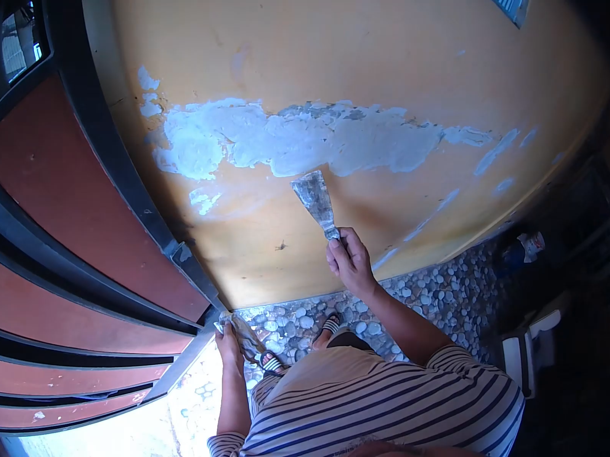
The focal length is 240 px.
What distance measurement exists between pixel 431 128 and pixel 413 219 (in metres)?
0.412

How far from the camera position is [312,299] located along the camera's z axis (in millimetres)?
1501

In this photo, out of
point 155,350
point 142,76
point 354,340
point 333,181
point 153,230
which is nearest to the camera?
point 142,76

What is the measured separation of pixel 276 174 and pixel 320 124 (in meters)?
0.118

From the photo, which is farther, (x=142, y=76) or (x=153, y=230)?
(x=153, y=230)

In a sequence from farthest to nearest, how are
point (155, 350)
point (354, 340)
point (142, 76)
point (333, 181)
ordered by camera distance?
point (354, 340), point (155, 350), point (333, 181), point (142, 76)

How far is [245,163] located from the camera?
0.341 meters

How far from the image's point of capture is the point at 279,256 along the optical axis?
715 millimetres

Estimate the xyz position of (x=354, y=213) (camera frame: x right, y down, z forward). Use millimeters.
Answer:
(123, -36, 573)

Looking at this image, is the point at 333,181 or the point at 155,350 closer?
the point at 333,181

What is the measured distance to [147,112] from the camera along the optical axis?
0.205 metres

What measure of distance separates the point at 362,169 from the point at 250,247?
36.4cm

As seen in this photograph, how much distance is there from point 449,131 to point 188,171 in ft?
1.533

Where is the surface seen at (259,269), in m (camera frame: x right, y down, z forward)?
(-0.157, 0.145, 0.802)

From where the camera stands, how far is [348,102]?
0.277m

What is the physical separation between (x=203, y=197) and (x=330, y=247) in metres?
0.239

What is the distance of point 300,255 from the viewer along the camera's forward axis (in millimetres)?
741

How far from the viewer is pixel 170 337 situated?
0.604 meters

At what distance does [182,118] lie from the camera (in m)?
0.235

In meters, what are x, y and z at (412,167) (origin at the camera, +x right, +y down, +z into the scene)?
(0.226, -0.126, 0.443)

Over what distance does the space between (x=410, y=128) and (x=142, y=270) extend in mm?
521

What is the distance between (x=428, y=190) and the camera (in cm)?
54.6
